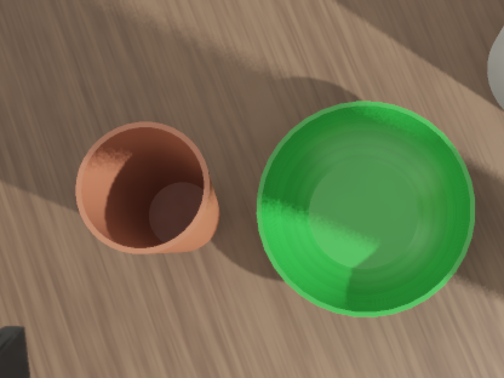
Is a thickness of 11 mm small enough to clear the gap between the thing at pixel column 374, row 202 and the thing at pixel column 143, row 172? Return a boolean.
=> True
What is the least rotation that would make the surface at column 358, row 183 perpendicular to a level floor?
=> 90 deg
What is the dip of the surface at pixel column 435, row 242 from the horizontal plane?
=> 43 deg
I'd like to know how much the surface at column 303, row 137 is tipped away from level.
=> 60 deg
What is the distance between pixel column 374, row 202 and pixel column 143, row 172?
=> 151 mm
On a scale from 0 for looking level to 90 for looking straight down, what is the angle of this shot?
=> 78 deg
